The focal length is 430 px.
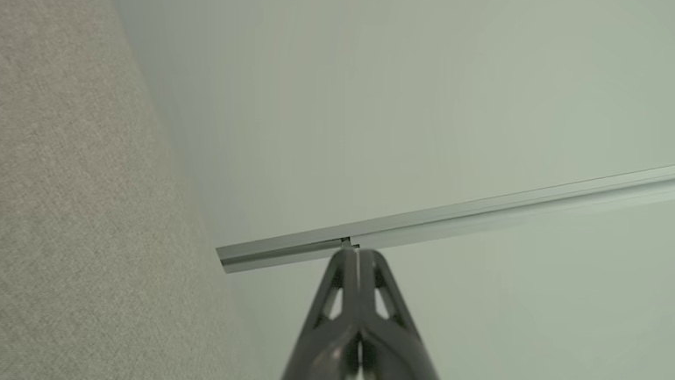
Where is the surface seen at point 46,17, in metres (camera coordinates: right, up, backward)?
(-0.150, 0.088, -0.229)

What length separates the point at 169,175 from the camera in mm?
333

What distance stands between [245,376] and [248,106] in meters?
0.41

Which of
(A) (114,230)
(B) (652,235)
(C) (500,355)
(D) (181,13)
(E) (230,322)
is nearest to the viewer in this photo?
(A) (114,230)

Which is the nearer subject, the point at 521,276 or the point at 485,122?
the point at 485,122

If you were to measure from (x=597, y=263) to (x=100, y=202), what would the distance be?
2.677 ft

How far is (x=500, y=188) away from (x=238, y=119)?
45.4cm

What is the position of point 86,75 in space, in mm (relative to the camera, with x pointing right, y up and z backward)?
(-143, 66, -255)

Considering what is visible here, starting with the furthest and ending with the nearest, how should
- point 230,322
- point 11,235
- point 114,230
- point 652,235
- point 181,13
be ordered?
point 652,235
point 181,13
point 230,322
point 114,230
point 11,235

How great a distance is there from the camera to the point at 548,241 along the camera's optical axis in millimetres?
772

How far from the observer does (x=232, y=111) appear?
687mm

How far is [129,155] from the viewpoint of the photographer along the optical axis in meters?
0.28

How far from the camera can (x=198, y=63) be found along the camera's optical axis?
0.65 m

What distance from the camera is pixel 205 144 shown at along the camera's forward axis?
2.354 feet

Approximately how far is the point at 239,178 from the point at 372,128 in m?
0.24

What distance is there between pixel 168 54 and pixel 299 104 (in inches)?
7.88

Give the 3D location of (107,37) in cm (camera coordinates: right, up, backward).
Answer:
(-14.7, 9.8, -28.5)

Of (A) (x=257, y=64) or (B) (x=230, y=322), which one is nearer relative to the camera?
(B) (x=230, y=322)

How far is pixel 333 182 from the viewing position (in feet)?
2.44

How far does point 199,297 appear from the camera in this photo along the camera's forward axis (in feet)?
1.12

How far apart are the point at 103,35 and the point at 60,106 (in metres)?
0.08

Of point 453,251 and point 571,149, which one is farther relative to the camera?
point 453,251

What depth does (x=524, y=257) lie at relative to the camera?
0.79m
